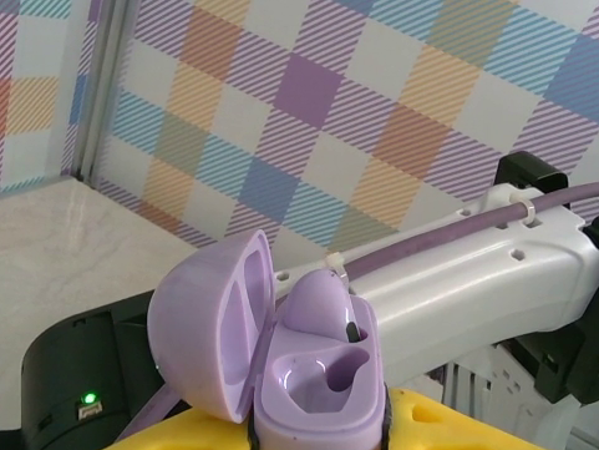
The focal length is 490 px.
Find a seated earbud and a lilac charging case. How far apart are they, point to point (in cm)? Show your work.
Seated earbud: at (319, 308), depth ≈ 8.8 cm
Lilac charging case: at (233, 353), depth ≈ 7.5 cm
Difference across the image ≈ 1.4 cm
Depth difference = 8.8 - 7.5 = 1.3 cm
Total distance = √(difference across the image² + depth difference²) = √(1.4² + 1.3²) = 1.9 cm
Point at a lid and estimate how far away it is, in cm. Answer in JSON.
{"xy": [212, 308], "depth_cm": 7.1}
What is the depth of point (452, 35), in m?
0.668
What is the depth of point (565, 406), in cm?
31.8
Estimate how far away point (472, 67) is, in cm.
67.4
